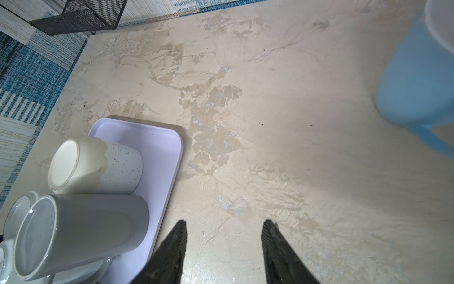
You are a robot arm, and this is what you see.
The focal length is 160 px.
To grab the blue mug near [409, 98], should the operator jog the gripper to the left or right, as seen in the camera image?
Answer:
right
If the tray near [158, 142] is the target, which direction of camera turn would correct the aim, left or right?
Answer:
left
